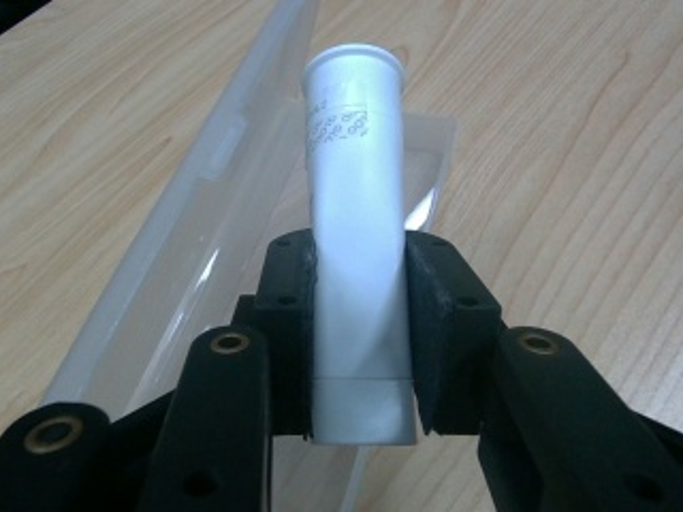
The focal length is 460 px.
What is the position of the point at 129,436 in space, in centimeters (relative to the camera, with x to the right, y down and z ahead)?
(-3.0, 2.5, 6.3)

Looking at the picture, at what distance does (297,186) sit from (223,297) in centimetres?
5.9

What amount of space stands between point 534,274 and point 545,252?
10 mm

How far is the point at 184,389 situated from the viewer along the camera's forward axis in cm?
6.2

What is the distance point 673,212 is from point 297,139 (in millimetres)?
153

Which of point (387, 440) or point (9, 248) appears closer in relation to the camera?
point (387, 440)

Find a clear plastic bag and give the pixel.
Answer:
[182, 246]

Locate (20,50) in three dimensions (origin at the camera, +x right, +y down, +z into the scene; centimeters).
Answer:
(-21.2, -13.6, 29.2)

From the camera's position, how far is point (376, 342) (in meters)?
0.09

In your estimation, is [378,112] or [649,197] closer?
[378,112]

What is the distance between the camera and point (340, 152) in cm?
10.0

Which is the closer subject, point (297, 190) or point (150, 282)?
point (150, 282)

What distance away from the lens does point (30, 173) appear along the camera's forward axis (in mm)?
233

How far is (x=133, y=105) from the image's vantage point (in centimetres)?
24.9

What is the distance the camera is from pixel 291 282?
0.273 ft

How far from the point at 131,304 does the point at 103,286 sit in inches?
4.56

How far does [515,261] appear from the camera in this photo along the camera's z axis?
17.8cm

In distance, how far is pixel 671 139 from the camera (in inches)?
7.72
